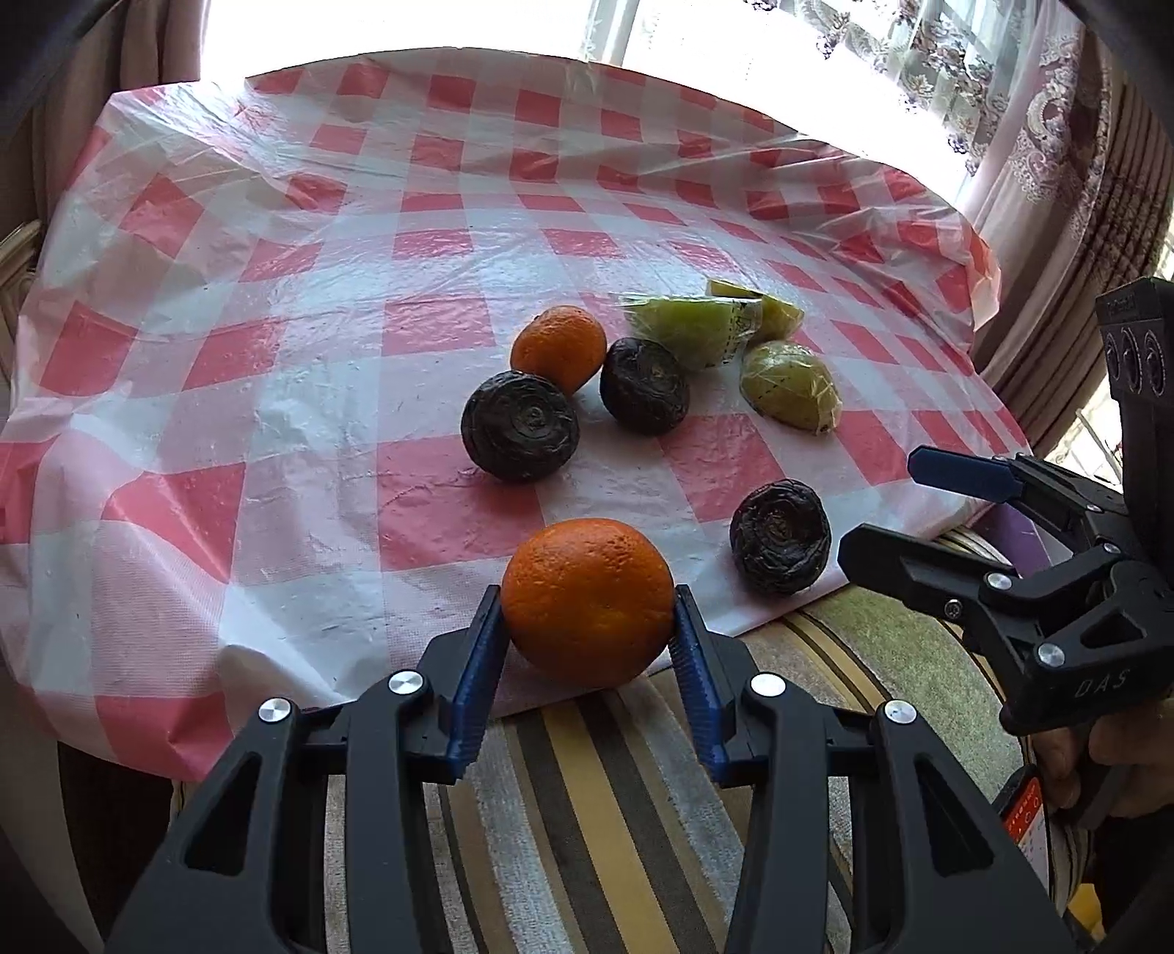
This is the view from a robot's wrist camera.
[request] If the image centre were the origin and the x-axis pointed left, would the red-and-white checked plastic cloth at (283, 279)'s x value be positive or negative?
[reply] Positive.
[request] Does the orange at (588, 597) fall short of being as close to the camera as the dark wrinkly round fruit at (519, 425)?
[reply] No.
[request] If objects were handed over in order from the top of the image to the bottom, which of the dark wrinkly round fruit at (519, 425) or the orange at (588, 597) would be handed over first?
[reply] The dark wrinkly round fruit.
